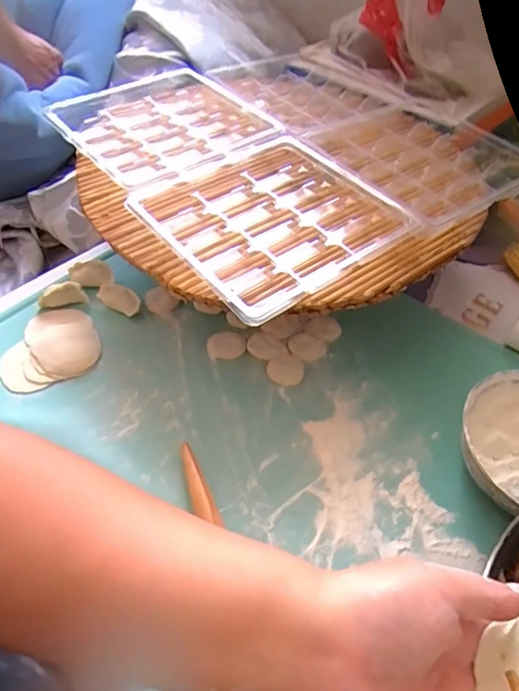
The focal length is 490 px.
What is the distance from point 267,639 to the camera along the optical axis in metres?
0.201

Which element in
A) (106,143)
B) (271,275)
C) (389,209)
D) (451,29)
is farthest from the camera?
(451,29)

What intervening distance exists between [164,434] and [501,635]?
315 mm

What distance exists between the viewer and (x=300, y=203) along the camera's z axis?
20.19 inches

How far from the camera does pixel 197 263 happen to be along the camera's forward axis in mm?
449

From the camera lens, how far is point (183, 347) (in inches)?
21.15

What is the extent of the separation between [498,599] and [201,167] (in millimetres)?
458

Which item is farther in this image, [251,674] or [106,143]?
[106,143]

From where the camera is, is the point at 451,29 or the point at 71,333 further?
the point at 451,29

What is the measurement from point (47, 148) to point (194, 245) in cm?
37.0

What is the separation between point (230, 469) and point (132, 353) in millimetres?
182

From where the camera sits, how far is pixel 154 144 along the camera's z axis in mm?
573

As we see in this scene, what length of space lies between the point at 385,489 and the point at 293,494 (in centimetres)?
8.4

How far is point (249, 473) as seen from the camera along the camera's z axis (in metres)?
0.447

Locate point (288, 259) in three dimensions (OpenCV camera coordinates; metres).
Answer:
(0.026, -0.079, 0.455)

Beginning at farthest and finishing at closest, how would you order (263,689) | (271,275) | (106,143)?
(106,143) → (271,275) → (263,689)

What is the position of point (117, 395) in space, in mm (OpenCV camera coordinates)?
(-143, 51, 495)

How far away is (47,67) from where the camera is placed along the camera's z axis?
73.8 centimetres

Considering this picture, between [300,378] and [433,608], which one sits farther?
[300,378]

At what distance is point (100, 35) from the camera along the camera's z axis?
739 millimetres

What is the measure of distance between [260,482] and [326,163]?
0.340 metres

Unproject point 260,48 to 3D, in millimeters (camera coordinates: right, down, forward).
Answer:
(2, -487, 808)

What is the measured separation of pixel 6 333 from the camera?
54.4cm
